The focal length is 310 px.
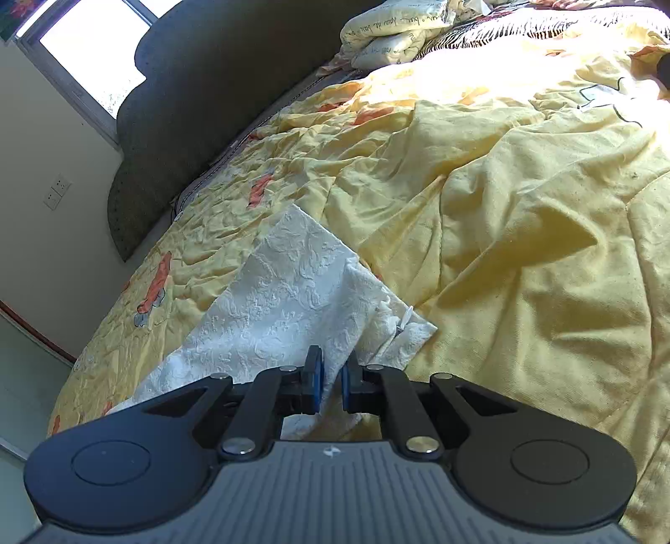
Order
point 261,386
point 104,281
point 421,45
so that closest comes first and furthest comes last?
1. point 261,386
2. point 421,45
3. point 104,281

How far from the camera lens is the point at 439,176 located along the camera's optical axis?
0.187m

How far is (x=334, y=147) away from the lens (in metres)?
0.323

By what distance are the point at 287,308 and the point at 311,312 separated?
0.020 metres

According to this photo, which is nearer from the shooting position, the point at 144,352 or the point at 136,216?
the point at 144,352

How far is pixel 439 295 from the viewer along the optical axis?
141mm

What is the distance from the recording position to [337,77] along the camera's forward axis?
0.939 metres

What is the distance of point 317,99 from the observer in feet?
1.995

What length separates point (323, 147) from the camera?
0.341 m

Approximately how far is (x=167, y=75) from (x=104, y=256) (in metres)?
0.948

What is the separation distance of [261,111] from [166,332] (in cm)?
137.2

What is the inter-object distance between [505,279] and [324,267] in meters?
0.100

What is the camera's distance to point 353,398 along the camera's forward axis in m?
0.091

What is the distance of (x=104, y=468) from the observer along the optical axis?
4.0cm

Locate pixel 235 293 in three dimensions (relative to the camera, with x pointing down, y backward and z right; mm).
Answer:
(9, -229, -73)

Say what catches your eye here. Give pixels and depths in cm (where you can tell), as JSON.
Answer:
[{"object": "dark scalloped headboard", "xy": [201, 104], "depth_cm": 122.3}, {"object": "rumpled yellow quilt", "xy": [523, 234], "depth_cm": 11.4}, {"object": "white pants", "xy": [289, 301], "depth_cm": 18.7}, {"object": "window", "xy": [96, 55]}, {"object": "wall socket", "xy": [53, 196]}, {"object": "bundled cream blanket", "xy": [389, 37], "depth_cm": 58.0}]

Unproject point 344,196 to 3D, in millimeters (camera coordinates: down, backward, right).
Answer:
(-70, -253, 11)

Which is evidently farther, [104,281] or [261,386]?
[104,281]
